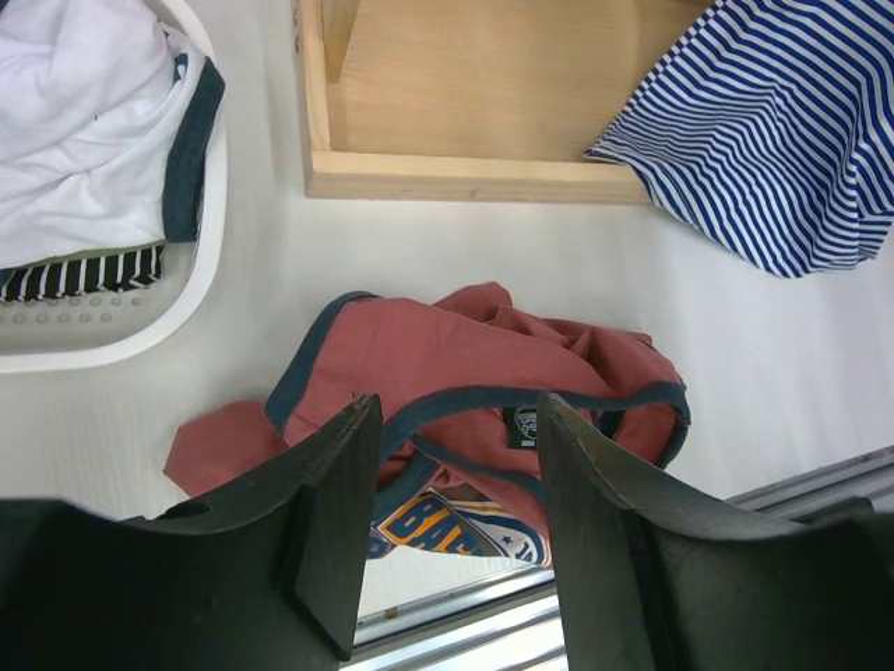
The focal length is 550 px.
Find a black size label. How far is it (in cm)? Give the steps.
Location: (520, 418)
Endpoints: (519, 407), (519, 449)
Apparent size = 449 - 407 = 42 px
Physical size ≈ 2.8 cm
Depth = focal length * physical size / apparent size = 550 * 2.8 / 42 = 36.7 cm
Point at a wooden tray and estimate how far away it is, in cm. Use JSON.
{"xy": [439, 98], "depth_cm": 45.8}
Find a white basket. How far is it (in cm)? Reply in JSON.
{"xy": [94, 329], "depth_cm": 35.4}
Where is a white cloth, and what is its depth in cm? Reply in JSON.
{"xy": [98, 77], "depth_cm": 25.4}
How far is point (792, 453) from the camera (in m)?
0.547
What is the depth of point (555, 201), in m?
0.485
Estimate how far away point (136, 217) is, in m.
0.317
